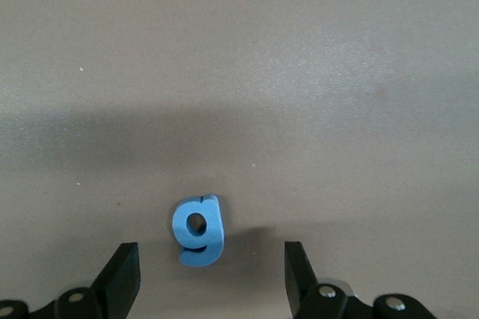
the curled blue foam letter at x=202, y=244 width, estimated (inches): 1
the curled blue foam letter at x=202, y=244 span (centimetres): 3
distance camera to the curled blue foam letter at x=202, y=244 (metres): 0.17
